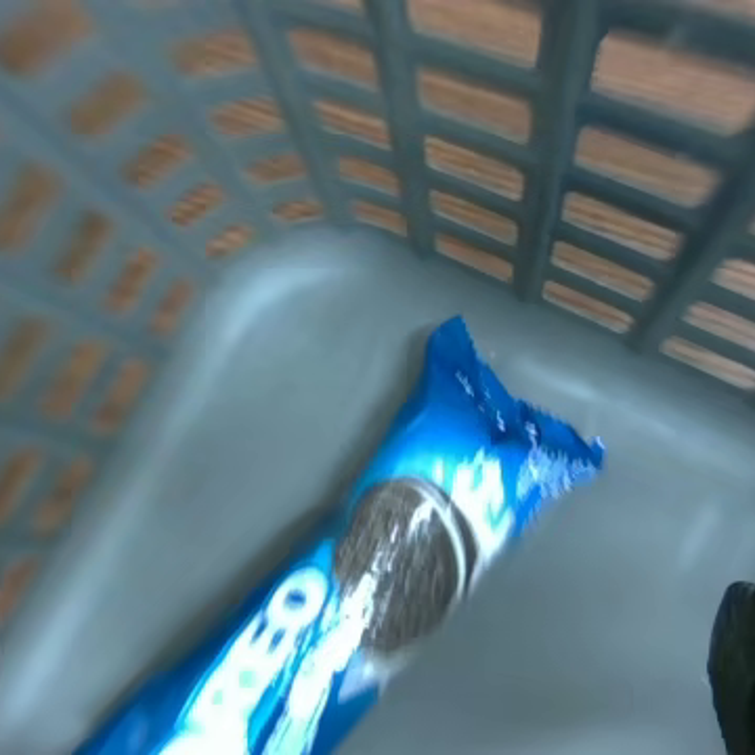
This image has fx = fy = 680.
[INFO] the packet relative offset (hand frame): 0.02 meters left, then 0.09 meters down, then 0.06 meters forward
